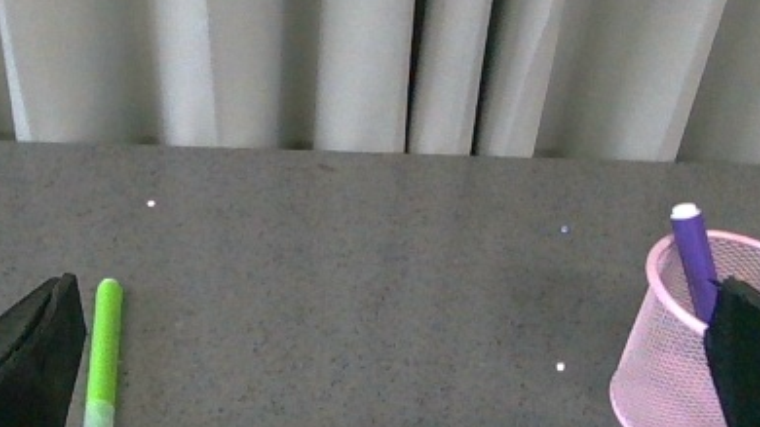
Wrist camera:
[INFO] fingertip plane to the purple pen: 247 mm.
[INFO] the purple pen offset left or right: Right by 182 mm.
